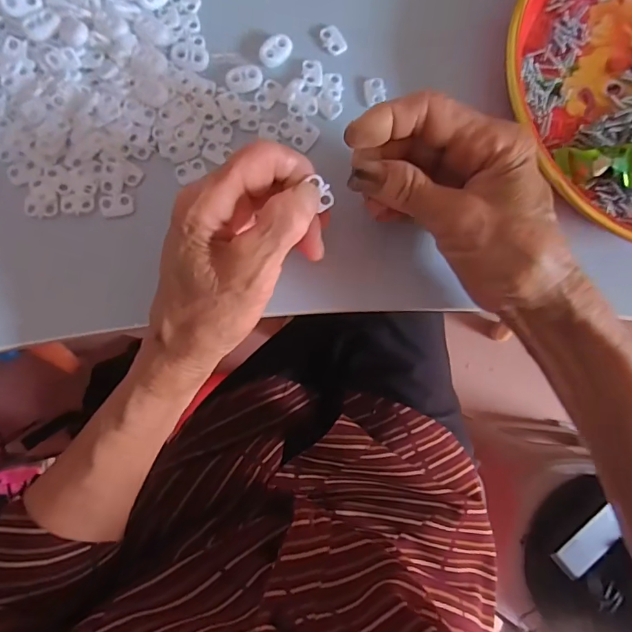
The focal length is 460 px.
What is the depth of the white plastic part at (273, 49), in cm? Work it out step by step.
Endpoints: (276, 34), (276, 67)
Physical span ≈ 2.0 cm
Apparent span = 67 - 34 = 33 px
Distance from the camera = focal length * physical span / apparent span = 460 * 2.0 / 33 = 27.9 cm
